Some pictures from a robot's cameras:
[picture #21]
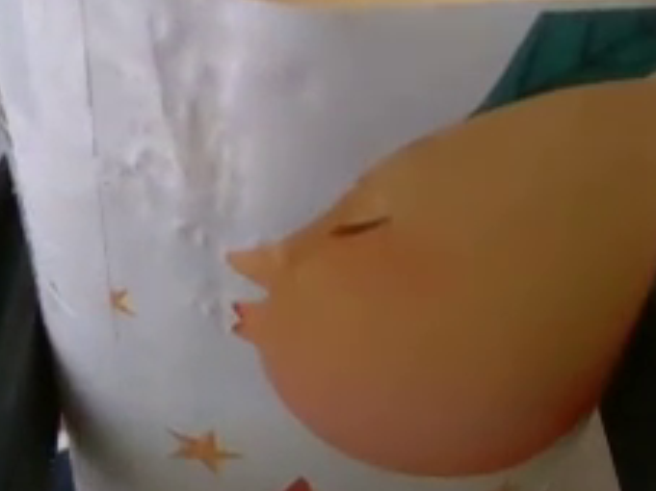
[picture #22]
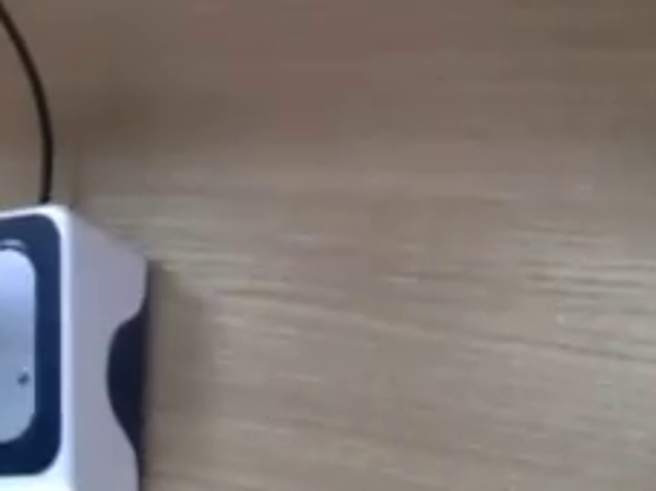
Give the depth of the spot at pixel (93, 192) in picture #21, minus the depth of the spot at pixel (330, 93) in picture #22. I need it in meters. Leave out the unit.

-0.319

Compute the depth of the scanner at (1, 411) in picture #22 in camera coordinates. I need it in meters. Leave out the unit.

0.305

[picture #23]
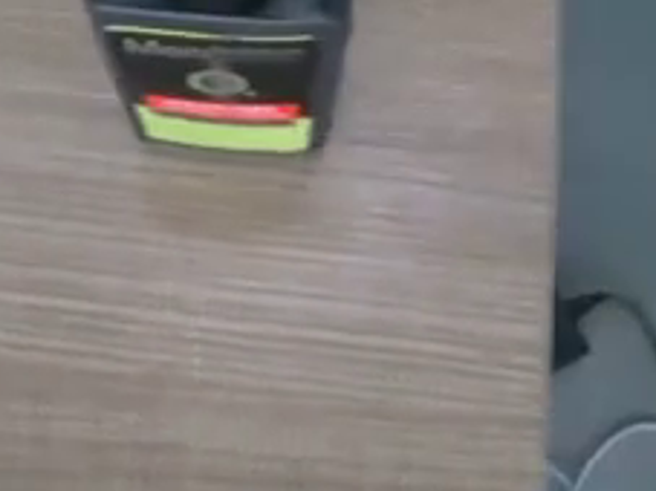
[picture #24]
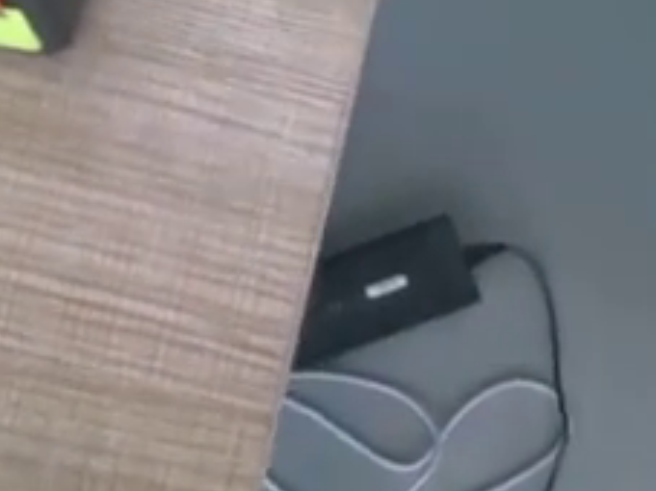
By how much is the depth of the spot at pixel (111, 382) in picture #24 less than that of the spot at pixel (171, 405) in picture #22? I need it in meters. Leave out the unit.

0.124

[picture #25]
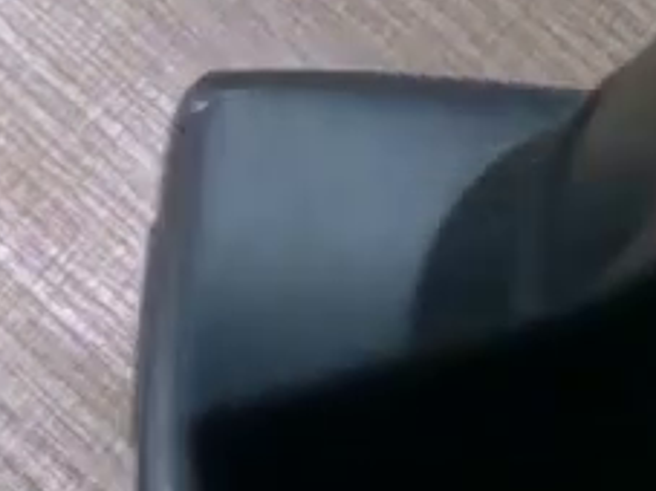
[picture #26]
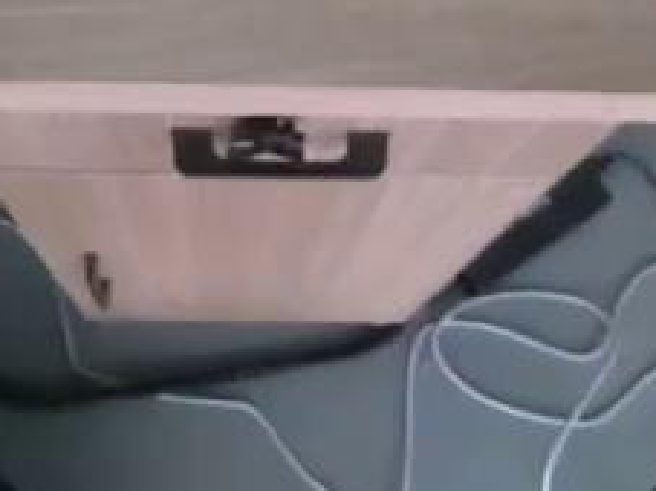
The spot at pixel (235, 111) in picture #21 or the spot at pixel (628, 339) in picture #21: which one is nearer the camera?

spot at pixel (235, 111) in picture #21

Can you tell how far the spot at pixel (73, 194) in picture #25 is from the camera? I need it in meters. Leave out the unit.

0.146

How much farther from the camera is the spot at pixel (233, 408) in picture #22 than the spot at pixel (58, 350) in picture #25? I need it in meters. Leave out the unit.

0.207

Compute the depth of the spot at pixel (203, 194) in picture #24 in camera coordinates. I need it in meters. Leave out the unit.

0.238

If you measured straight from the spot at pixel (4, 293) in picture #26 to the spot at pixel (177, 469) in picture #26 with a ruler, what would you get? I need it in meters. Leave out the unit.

0.273

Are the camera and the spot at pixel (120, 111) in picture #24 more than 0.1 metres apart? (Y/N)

Y.

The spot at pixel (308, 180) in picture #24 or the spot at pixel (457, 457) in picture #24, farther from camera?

spot at pixel (457, 457) in picture #24

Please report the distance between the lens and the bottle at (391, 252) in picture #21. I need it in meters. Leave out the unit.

0.069

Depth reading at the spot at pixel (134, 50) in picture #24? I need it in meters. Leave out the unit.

0.238

